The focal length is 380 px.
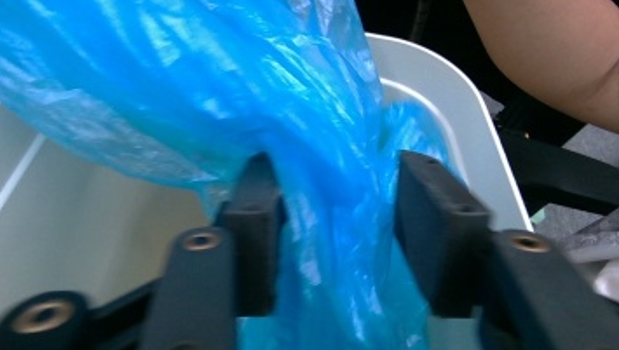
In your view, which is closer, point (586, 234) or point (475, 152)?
point (475, 152)

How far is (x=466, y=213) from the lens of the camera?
75 mm

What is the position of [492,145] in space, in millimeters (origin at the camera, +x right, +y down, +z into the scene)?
(67, -11, 138)

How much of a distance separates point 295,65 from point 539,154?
1.630ft

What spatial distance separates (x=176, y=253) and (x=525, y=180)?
0.486 meters

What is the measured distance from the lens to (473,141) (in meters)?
0.152

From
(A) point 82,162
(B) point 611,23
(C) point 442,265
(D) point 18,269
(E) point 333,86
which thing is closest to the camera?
(C) point 442,265

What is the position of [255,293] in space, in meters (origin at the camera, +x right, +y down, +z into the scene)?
(-0.011, 0.025, 0.080)

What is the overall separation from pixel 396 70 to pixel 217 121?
112mm

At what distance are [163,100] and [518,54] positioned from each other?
1.188ft

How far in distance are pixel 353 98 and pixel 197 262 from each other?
0.066 m

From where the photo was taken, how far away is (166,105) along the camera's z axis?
90 millimetres

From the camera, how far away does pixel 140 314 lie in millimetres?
67

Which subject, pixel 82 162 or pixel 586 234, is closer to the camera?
pixel 82 162

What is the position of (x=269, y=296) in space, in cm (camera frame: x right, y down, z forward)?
(-0.8, 2.6, 8.1)

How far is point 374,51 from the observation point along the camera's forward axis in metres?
0.173

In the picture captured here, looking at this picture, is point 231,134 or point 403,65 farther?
point 403,65

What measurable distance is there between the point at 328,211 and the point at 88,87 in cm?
6.6

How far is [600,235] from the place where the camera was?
0.382 metres

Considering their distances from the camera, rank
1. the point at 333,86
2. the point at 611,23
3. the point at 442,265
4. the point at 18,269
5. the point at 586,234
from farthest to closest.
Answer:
the point at 586,234
the point at 611,23
the point at 18,269
the point at 333,86
the point at 442,265

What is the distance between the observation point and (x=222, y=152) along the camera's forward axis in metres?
0.101

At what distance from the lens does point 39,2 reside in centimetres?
8.4

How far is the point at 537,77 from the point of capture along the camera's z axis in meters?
0.366
